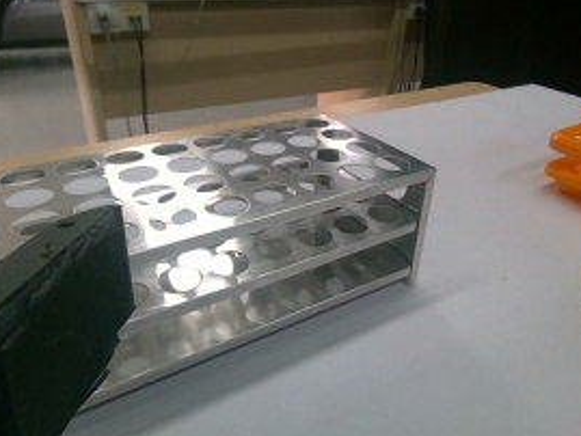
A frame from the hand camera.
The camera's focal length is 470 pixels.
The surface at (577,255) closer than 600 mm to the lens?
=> Yes
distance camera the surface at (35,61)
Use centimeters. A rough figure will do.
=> 366
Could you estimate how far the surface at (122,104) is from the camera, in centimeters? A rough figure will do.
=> 154
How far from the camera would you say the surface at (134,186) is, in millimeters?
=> 218
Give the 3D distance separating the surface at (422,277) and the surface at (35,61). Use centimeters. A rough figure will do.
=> 413
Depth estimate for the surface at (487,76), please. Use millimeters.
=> 1425
